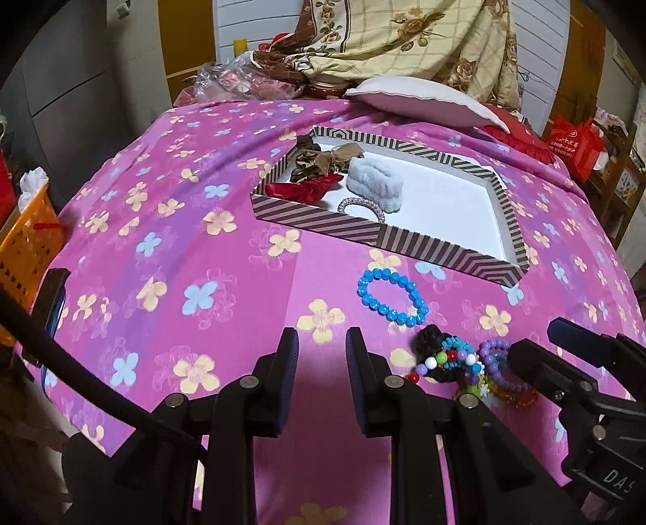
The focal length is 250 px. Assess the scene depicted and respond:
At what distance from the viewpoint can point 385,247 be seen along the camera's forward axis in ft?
0.86

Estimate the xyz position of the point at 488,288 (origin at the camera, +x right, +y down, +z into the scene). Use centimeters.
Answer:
(18.8, 1.9, 23.8)

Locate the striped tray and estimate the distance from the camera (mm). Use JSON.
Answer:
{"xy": [323, 224], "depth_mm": 263}

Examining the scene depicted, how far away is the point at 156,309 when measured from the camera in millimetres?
210

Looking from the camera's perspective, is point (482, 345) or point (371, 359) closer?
point (371, 359)

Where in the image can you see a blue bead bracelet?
(393,297)

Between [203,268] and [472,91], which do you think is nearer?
[203,268]

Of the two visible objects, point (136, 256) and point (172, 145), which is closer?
point (136, 256)

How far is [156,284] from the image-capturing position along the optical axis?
0.736 feet

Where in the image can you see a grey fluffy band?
(377, 184)

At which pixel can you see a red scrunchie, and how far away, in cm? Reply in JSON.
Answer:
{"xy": [303, 187], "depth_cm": 28.7}

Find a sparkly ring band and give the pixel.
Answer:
[363,208]

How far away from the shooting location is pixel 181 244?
0.861 feet

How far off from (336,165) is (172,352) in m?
0.32

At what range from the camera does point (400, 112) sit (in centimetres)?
49.8

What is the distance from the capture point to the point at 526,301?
22.7 cm

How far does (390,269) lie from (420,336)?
0.285 feet

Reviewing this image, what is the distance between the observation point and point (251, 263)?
0.25 metres

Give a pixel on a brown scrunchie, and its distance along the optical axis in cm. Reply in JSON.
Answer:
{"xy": [318, 161], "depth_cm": 29.0}

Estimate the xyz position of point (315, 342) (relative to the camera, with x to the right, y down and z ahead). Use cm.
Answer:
(-0.7, 5.9, 20.3)

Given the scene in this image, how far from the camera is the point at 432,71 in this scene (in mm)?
624

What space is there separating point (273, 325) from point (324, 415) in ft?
0.29

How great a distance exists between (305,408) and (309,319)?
7.7 centimetres
